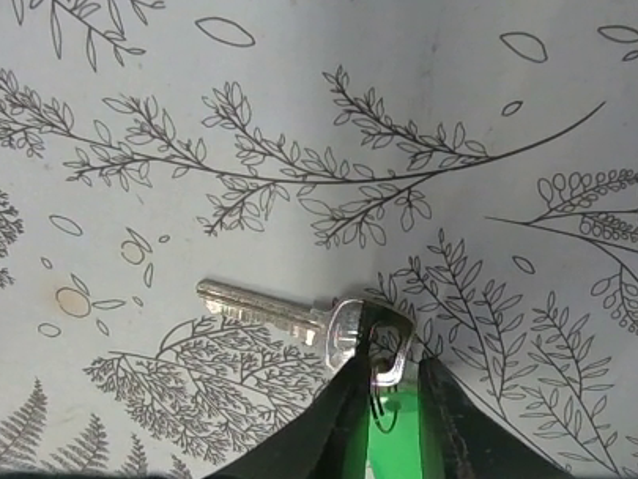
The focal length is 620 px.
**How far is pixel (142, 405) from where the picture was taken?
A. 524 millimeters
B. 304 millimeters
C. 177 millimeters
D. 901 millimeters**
C

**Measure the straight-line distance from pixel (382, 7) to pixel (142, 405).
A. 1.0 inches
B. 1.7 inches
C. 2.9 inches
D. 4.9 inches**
D

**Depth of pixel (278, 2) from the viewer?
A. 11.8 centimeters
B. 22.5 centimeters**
A

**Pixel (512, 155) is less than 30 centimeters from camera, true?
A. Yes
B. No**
A

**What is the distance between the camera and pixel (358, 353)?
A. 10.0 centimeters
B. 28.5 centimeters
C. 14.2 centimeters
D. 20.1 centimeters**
C

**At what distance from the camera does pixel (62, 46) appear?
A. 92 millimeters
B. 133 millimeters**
B

